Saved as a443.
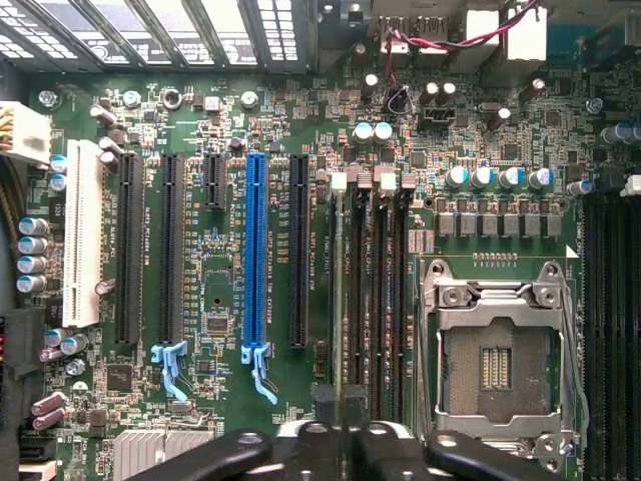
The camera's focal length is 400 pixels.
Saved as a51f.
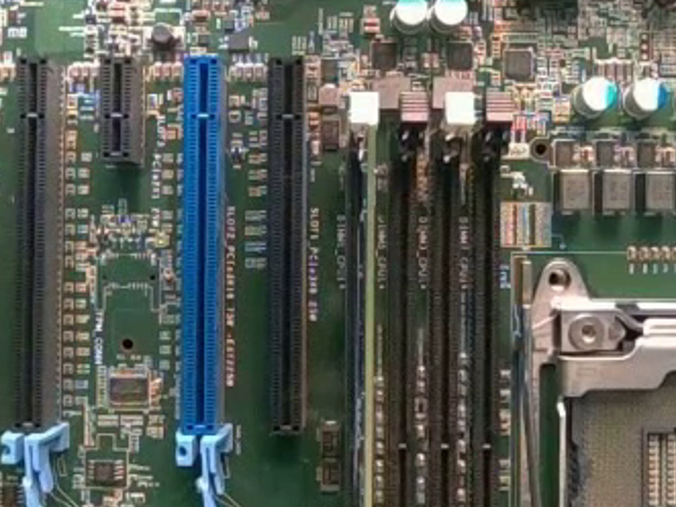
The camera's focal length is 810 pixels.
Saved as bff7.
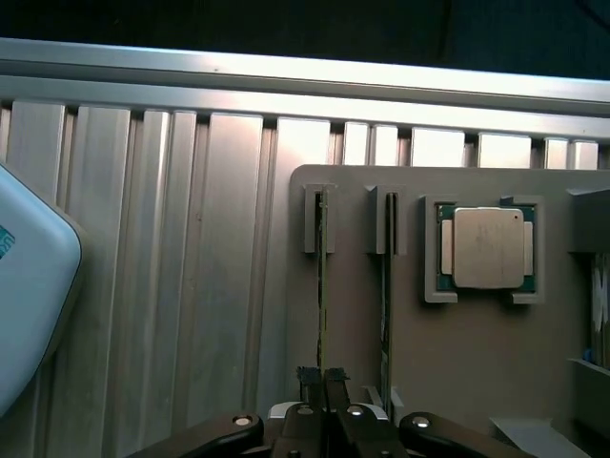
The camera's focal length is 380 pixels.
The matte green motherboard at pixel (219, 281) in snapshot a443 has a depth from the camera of 19.3 cm.
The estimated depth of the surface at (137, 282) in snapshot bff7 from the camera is 22.0 cm.
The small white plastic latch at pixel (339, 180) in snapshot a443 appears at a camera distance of 17.5 cm.
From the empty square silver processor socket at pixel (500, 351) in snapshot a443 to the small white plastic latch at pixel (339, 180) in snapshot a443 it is 11.4 cm.
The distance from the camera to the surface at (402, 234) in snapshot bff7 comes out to 18.9 cm.
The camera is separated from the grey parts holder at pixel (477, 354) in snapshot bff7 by 20.8 cm.
